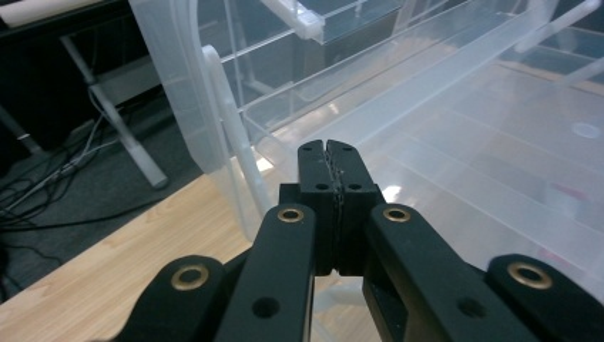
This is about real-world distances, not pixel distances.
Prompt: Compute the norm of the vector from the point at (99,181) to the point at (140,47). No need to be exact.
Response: around 0.7 m

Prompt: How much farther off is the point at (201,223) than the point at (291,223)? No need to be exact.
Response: around 0.3 m

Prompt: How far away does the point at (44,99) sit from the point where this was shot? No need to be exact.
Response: around 1.5 m

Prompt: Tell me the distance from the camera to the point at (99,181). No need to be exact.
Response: around 1.4 m

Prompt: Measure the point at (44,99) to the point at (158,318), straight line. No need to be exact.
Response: around 2.0 m

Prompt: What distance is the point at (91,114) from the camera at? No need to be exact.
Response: around 1.7 m

